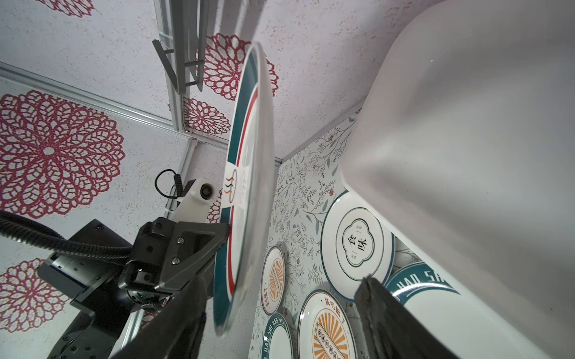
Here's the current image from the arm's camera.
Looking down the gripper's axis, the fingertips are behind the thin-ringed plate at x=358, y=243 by 21 centimeters.
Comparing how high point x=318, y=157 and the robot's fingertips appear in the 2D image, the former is higher.
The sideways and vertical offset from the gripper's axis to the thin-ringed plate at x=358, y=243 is 13 centimeters to the right and 17 centimeters down.
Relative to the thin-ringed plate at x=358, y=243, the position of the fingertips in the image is lower.
